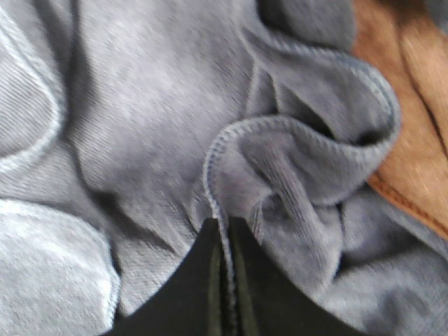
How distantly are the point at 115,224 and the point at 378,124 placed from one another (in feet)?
0.372

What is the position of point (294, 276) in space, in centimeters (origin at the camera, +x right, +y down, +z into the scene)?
(3.1, 5.4, 15.1)

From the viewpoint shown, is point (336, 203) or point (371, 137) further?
point (336, 203)

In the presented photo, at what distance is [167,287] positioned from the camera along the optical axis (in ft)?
0.251

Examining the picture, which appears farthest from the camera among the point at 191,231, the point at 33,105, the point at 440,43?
the point at 191,231

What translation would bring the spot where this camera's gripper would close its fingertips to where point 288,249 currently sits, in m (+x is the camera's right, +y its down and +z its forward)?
(0.028, 0.009, 0.027)

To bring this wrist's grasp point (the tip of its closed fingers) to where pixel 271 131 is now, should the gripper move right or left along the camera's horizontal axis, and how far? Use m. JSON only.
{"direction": "right", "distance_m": 0.020}

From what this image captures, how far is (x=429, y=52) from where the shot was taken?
11.6 centimetres

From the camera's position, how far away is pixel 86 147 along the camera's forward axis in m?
0.148

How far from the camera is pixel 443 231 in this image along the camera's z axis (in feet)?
0.404

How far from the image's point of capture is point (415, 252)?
131 millimetres

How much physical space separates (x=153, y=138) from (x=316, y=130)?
69 mm

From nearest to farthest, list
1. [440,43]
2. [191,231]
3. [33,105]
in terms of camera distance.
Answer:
[440,43]
[33,105]
[191,231]

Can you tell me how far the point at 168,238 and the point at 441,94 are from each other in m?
0.121

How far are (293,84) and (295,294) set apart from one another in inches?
2.75

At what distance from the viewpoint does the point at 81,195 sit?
0.146m

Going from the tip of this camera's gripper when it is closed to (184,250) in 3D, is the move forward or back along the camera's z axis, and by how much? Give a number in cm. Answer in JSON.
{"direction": "forward", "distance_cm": 3.8}

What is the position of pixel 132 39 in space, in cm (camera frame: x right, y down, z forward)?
(-3.7, -4.6, 14.1)

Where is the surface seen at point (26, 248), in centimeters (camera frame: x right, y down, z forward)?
(-7.9, 3.8, 14.0)

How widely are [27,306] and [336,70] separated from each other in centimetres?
15.2

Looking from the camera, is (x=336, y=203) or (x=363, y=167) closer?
(x=363, y=167)

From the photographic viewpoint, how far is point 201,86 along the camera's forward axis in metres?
0.145

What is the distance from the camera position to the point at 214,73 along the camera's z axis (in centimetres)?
14.4

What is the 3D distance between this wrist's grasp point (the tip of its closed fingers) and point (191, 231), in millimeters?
39

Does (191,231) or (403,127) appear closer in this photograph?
(403,127)

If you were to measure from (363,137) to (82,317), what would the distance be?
135mm

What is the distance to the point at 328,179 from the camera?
0.444 ft
